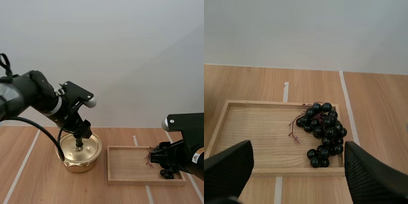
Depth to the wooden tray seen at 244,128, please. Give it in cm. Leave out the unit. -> 35.8
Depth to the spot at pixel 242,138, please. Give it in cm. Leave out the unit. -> 34.2
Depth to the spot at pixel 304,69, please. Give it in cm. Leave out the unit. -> 50.4
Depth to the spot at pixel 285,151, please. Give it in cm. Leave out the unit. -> 32.9
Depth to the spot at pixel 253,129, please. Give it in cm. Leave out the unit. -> 35.6
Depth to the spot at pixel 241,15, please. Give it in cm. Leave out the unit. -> 38.4
